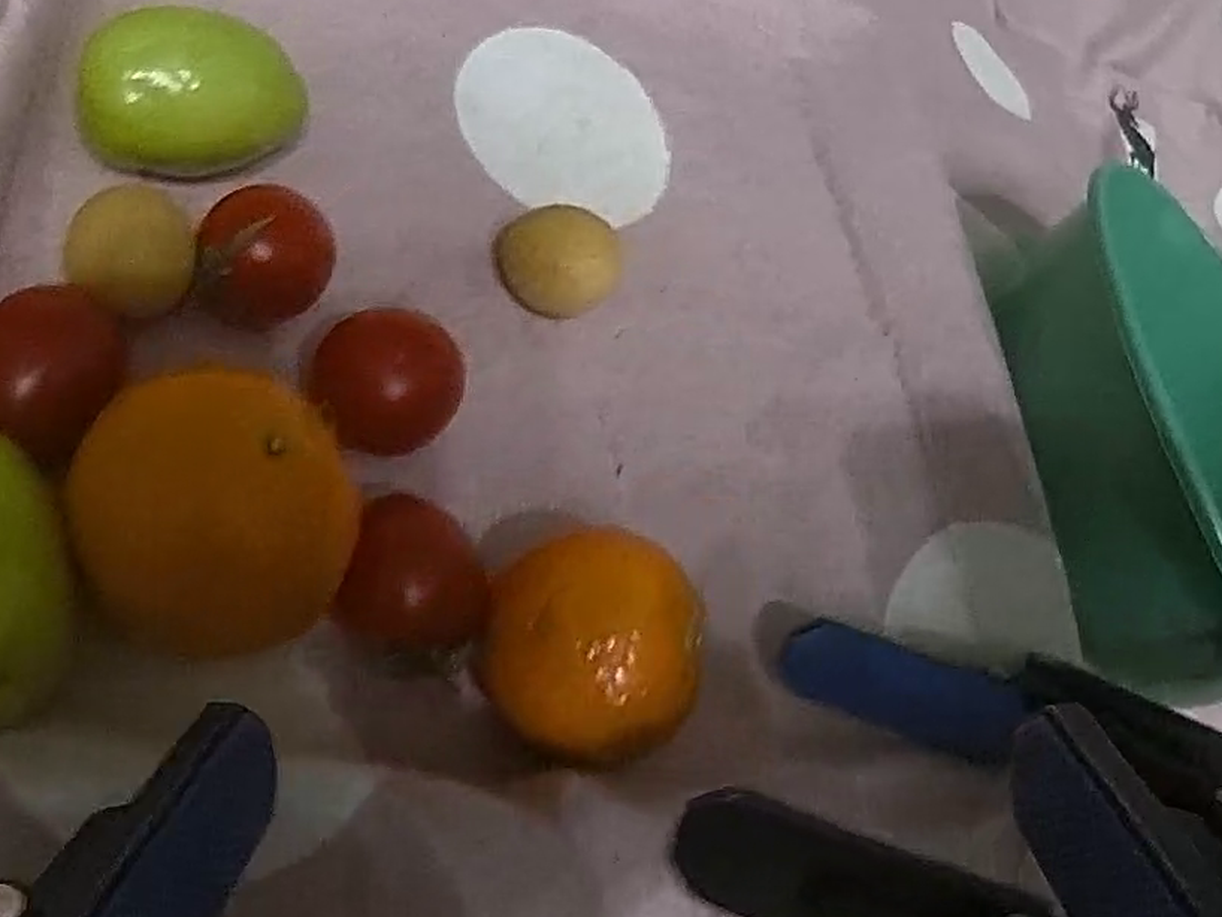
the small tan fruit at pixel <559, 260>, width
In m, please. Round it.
0.03 meters
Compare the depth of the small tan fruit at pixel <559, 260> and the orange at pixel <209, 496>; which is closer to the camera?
The orange
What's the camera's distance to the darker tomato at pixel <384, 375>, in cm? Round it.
16 centimeters
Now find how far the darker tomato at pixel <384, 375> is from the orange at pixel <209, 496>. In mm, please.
52 millimeters
